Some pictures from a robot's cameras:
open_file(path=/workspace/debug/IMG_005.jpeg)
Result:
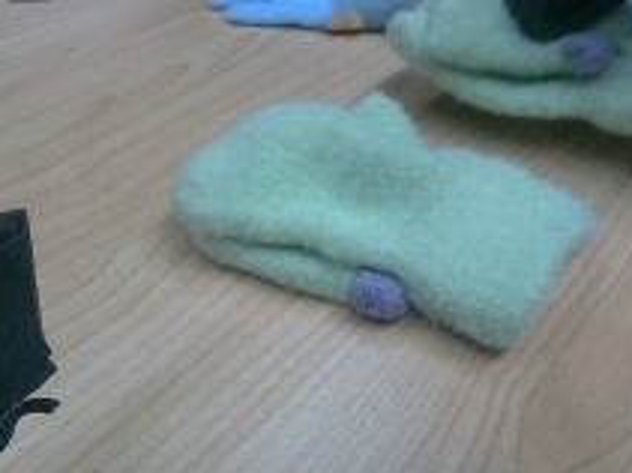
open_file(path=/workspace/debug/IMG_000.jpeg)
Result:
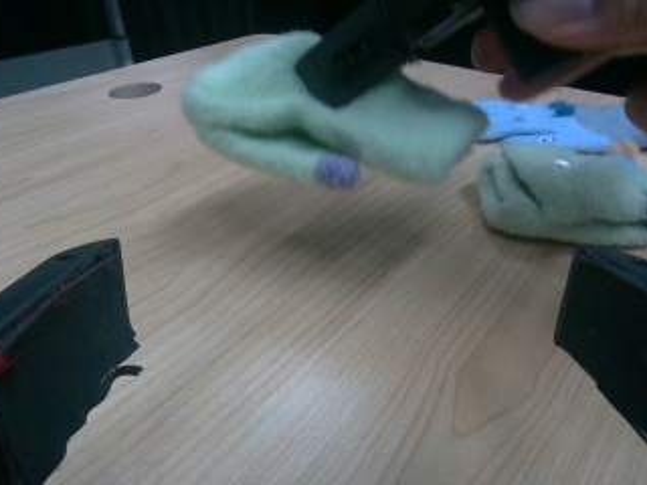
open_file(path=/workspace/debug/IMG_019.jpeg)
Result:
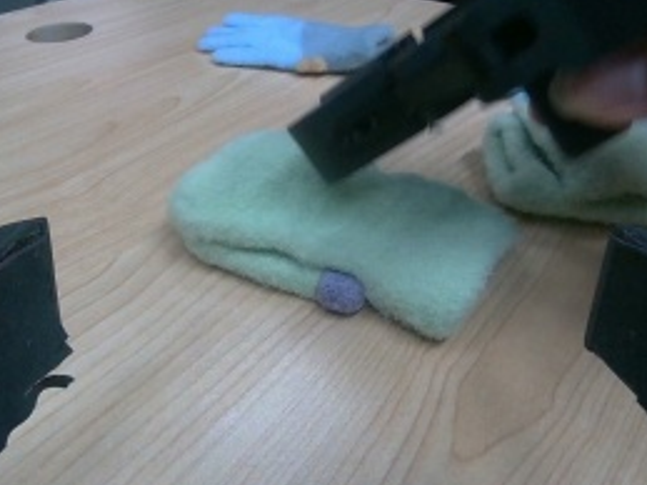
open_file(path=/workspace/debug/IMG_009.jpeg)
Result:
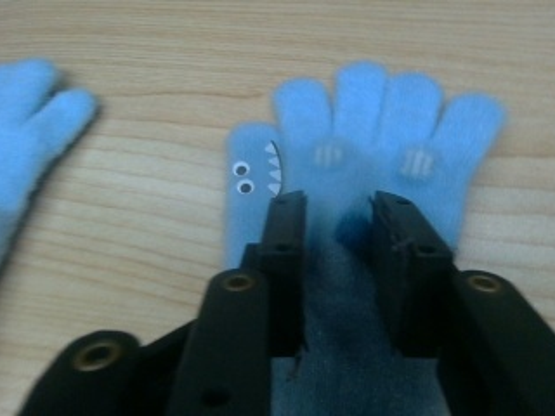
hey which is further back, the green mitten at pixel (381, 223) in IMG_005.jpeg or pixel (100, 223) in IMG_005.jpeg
pixel (100, 223) in IMG_005.jpeg
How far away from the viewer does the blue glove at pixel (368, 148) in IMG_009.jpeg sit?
~12.8 centimetres
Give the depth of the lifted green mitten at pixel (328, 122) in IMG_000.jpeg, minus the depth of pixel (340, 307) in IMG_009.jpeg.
7.4 centimetres
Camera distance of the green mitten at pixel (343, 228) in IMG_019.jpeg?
~18.2 centimetres
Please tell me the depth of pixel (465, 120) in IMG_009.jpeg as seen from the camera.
~12.5 centimetres
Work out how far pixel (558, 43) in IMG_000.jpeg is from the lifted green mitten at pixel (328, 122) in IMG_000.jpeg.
~7.6 centimetres
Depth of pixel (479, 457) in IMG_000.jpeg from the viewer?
~13.2 centimetres
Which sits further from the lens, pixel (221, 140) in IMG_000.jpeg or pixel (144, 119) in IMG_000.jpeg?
pixel (144, 119) in IMG_000.jpeg
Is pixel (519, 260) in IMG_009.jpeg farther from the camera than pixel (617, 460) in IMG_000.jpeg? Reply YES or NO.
NO
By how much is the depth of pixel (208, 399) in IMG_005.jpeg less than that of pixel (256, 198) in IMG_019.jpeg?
3.0 centimetres
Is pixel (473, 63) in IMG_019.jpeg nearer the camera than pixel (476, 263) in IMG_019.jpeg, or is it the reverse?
pixel (473, 63) in IMG_019.jpeg
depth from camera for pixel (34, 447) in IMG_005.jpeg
~14.8 centimetres
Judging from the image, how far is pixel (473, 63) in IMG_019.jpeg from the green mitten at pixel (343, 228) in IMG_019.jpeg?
~7.4 centimetres
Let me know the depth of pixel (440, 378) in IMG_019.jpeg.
~16.1 centimetres
